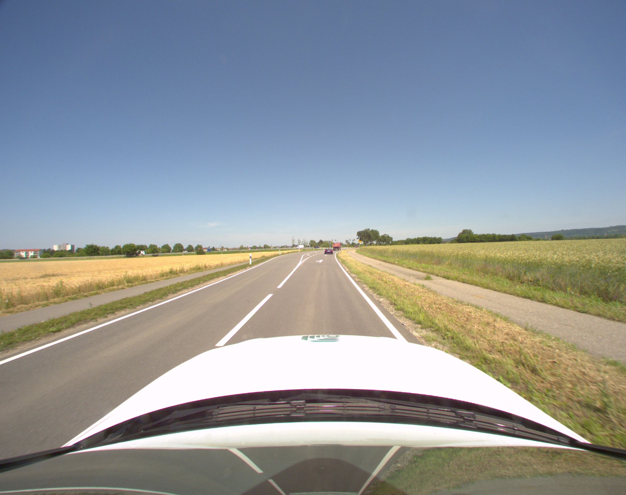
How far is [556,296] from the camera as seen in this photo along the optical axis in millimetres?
7104

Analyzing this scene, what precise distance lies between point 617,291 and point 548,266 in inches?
102

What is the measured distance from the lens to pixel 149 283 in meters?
15.9

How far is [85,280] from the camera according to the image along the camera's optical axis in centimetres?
1307

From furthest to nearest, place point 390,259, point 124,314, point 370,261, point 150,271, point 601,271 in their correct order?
point 370,261, point 390,259, point 150,271, point 601,271, point 124,314

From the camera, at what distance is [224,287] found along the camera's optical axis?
911 cm

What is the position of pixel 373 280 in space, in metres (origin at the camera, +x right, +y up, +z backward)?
(2.37, -1.45, -9.89)

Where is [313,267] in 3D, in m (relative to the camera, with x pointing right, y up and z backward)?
(-0.30, -1.58, -17.17)

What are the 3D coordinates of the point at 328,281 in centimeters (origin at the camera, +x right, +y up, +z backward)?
(49, -154, -1016)

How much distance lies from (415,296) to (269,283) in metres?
5.81

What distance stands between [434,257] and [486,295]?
1097cm

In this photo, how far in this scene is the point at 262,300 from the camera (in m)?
6.72

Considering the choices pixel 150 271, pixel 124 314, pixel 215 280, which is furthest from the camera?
pixel 150 271

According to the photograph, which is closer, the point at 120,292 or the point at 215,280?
the point at 215,280

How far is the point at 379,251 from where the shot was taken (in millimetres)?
37317

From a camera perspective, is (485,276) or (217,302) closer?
(217,302)

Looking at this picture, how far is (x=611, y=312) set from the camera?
565cm

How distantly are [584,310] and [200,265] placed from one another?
28814 mm

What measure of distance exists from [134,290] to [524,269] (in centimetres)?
1915

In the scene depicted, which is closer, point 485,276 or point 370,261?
point 485,276

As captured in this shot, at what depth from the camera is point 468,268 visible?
1299 cm

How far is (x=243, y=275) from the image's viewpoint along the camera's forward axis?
41.4 feet

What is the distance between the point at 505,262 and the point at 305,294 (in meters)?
10.2
